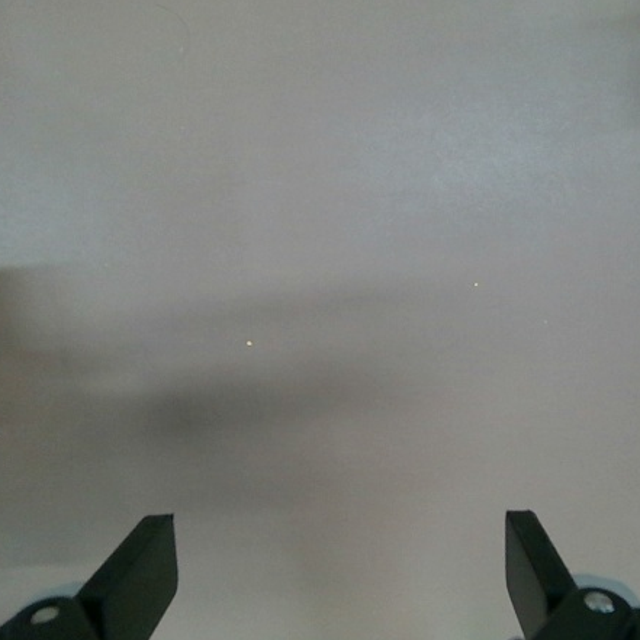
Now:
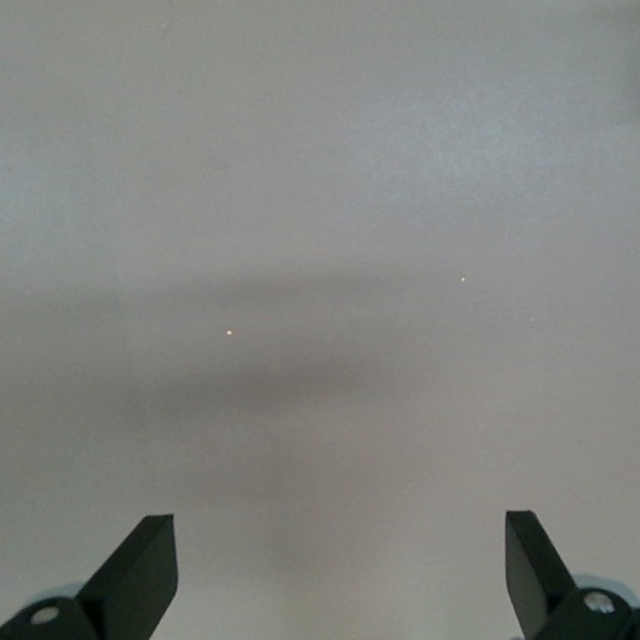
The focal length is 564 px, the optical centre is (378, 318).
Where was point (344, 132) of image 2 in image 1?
[356, 145]
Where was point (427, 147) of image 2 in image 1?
[436, 157]
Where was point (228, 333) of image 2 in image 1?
[248, 343]
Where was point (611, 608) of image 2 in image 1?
on the gripper
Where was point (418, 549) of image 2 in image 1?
[439, 553]
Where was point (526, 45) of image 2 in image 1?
[530, 55]
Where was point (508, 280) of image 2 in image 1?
[520, 284]
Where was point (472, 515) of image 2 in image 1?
[491, 519]
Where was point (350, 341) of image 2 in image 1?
[366, 348]
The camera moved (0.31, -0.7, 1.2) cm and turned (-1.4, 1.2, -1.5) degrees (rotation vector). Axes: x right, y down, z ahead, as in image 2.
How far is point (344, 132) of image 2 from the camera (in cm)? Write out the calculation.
In image 1: (356, 145)
Lens distortion: small
With the camera's turn undone = (356, 145) rotated by (1.4, -1.2, 1.5) degrees = (349, 129)
Parallax in x = 349 - 344 = 5 px, too small to triangulate
Depth ≈ 53.9 cm
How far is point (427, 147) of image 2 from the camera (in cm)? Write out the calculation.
In image 1: (436, 157)
Lens distortion: small
With the camera's turn undone = (436, 157) rotated by (1.4, -1.2, 1.5) degrees = (429, 144)
Parallax in y = 144 - 147 = -3 px, too small to triangulate
Depth ≈ 53.9 cm
